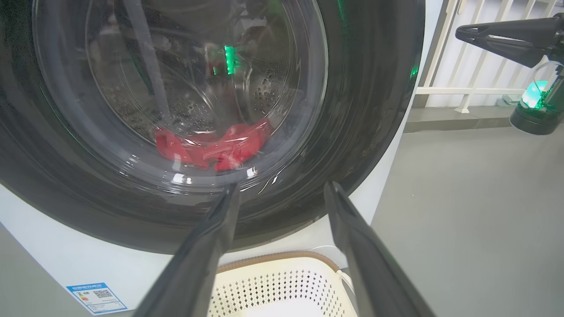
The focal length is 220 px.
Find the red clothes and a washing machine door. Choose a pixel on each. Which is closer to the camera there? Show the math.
Red clothes: at (211, 149), depth ≈ 36.1 cm
Washing machine door: at (375, 109), depth ≈ 26.2 cm
Compare the depths: 26.2 < 36.1
Answer: washing machine door
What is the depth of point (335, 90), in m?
0.267
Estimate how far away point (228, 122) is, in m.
0.353
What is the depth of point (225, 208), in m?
0.088
